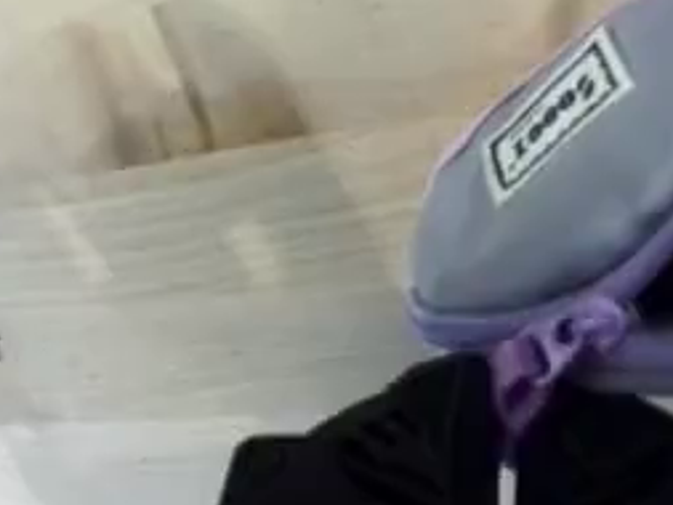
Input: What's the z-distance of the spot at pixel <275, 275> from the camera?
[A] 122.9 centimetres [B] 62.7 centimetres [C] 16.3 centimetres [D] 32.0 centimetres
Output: D
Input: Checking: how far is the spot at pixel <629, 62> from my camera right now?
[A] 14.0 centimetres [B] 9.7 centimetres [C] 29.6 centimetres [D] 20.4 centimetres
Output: D
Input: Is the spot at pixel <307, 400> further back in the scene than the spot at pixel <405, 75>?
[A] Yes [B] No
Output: A
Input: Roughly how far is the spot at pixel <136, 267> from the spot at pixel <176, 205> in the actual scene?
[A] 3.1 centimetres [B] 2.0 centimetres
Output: A
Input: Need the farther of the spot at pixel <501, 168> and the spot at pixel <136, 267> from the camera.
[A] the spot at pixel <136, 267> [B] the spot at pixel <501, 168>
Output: A
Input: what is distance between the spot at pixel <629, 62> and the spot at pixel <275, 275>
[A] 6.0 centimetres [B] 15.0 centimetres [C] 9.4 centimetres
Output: B
